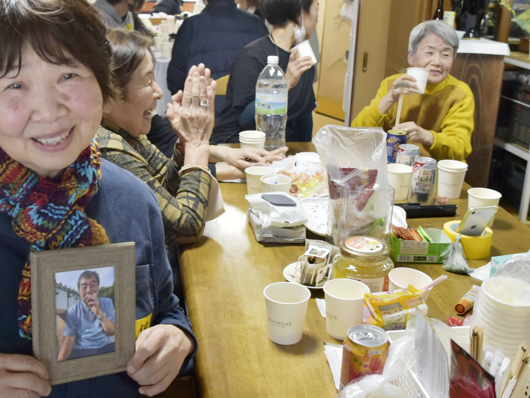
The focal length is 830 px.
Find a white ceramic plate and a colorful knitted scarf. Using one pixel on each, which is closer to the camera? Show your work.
White ceramic plate: pixel (322, 215), depth ≈ 193.4 cm
Colorful knitted scarf: pixel (17, 189), depth ≈ 129.7 cm
Comparison: 129.7 < 193.4
Answer: colorful knitted scarf
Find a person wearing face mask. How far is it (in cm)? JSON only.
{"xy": [298, 69], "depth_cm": 266.8}
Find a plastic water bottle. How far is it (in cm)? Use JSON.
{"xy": [271, 103], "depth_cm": 241.9}
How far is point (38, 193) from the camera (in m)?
1.305
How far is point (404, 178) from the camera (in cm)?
204.9
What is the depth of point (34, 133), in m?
1.292
